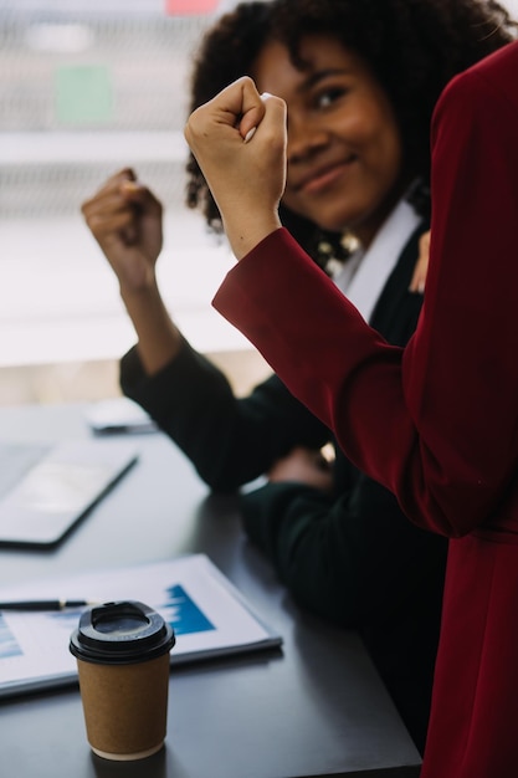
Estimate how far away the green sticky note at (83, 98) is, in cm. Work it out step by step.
Edge pixels: (83, 65), (83, 124)
True size ≈ 15.1 cm
Apparent size = 124 - 65 = 59 px
Focal length ≈ 1010 px
Depth = focal length * true size / apparent size = 1010 * 15.1 / 59 = 258.5 cm
